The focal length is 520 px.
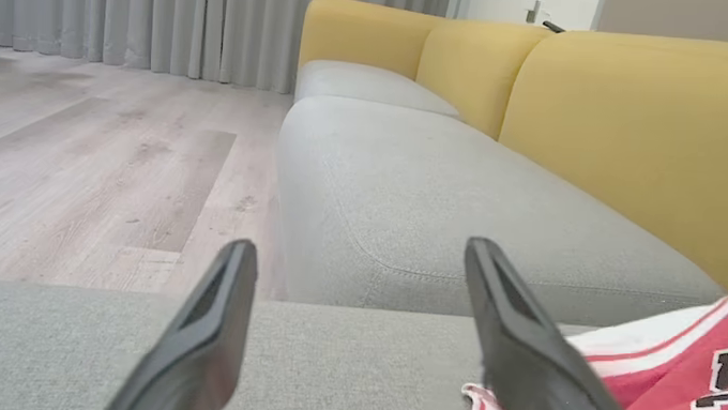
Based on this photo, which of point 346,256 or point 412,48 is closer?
point 346,256

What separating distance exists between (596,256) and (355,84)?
4.708 ft

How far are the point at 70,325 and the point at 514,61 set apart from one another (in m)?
1.573

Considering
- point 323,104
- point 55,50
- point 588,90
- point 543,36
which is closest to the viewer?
point 588,90

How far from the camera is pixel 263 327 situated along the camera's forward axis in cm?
35.4

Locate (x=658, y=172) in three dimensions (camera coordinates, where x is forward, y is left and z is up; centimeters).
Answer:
(94.7, -53.3, 5.8)

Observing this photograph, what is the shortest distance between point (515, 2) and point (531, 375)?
264.0cm

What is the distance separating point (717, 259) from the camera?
79.3cm

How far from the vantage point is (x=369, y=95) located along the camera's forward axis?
179.2cm

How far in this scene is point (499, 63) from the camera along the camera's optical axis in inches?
67.57

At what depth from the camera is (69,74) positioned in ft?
9.181

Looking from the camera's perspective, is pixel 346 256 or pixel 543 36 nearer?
pixel 346 256

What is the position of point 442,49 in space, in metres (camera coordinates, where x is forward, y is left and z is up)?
(2.356, -0.353, 0.694)

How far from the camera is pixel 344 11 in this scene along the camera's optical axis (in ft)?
8.923

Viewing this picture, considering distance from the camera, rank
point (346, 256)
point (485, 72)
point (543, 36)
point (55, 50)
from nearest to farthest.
point (346, 256) → point (543, 36) → point (485, 72) → point (55, 50)

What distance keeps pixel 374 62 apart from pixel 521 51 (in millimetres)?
1232

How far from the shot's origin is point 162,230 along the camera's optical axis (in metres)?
1.283

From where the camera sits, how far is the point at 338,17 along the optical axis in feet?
8.927

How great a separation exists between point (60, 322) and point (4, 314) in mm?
37

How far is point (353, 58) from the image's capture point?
2768 millimetres

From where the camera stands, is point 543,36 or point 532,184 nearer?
point 532,184

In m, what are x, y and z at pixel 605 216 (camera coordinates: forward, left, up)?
(0.858, -0.395, -0.019)

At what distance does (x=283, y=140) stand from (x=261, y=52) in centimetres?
230.3
